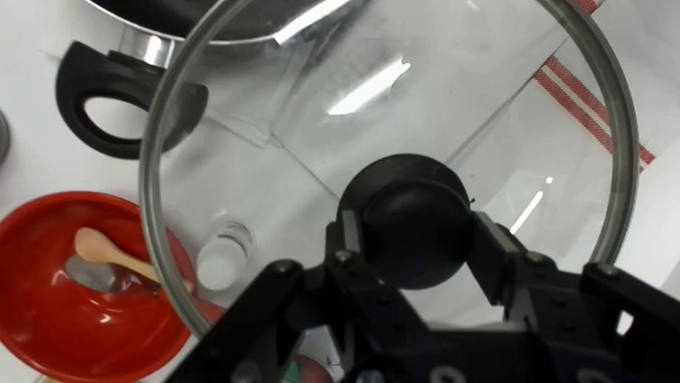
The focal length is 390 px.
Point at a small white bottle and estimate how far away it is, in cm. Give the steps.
Pixel: (227, 248)
Endpoints: (204, 245), (245, 265)
Size in pixels = √((245 − 204)² + (265 − 245)²) = 46 px
Physical size ≈ 3.7 cm
Depth = focal length × physical size ÷ size in pixels = 390 × 3.7 ÷ 46 = 31.4 cm
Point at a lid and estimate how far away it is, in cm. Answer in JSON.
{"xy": [435, 78], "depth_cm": 33.8}
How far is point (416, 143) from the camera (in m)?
0.349
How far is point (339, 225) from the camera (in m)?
0.156
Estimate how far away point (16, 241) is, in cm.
31.6
